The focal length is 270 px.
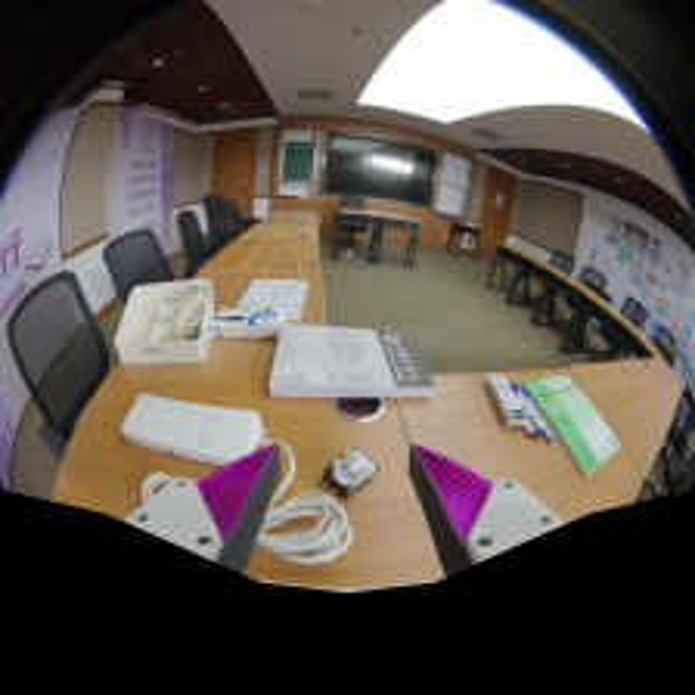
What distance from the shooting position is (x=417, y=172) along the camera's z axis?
463.3 cm

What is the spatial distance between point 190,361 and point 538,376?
0.792 meters

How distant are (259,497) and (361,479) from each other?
223 mm

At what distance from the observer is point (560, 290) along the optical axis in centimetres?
236.8

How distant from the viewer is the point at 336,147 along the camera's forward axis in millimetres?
4167

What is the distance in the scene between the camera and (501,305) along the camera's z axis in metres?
3.212

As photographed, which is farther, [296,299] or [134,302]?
[296,299]

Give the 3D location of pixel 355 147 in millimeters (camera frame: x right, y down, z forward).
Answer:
(140, -3849, 4210)

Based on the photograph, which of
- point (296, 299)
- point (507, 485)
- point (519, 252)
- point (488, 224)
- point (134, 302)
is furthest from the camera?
point (488, 224)

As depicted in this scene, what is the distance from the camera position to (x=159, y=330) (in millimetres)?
453

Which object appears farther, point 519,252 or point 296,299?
point 519,252

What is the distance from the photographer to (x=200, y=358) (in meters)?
0.475

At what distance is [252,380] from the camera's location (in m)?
0.462

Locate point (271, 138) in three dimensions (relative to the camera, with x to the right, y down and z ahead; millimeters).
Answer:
(-1483, -4038, 3924)

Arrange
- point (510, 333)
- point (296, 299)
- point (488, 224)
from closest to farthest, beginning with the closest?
point (296, 299) < point (510, 333) < point (488, 224)

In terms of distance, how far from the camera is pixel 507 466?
341mm

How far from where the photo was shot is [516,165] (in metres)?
4.302

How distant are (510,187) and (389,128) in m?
3.454

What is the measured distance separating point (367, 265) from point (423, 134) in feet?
11.306

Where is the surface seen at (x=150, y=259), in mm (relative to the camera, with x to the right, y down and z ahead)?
(-1054, -466, 1103)

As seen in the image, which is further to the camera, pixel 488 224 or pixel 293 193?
pixel 488 224

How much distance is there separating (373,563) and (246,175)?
5798 mm

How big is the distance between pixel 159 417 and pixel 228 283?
24.13 inches
